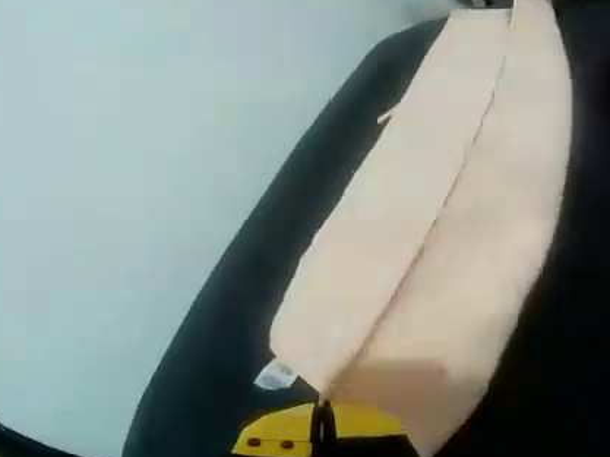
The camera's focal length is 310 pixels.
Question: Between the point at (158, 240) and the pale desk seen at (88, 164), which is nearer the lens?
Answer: The pale desk seen at (88, 164)

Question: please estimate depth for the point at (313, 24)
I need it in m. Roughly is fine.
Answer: 0.59 m

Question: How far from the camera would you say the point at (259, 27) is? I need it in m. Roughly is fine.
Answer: 0.52 m

